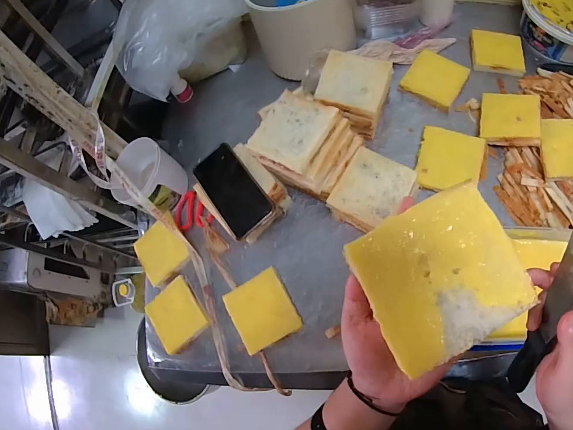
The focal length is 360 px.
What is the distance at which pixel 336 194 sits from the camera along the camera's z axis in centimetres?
54.3

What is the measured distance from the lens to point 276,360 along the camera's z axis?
1.833 ft

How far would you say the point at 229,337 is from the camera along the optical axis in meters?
0.60

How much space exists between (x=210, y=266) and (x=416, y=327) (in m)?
0.48

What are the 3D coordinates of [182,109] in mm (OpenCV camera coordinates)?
(-255, -243, 795)

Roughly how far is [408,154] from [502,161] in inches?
6.71

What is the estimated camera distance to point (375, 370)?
10.06 inches

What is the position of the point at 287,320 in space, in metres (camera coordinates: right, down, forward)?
(-0.002, 0.163, 0.552)

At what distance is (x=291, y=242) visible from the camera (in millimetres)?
615

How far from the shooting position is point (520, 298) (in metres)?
0.19

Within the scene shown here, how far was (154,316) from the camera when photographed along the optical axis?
2.071 feet

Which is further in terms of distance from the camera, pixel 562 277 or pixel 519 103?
pixel 519 103

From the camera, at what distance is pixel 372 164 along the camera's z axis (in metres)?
0.54

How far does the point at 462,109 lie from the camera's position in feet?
1.95

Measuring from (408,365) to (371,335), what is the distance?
4.3 centimetres

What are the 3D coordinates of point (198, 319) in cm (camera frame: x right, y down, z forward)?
(-16.3, 17.6, 60.9)

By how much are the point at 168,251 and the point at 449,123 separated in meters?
0.56

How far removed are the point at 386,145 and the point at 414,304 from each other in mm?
440

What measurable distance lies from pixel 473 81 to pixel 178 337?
2.441ft
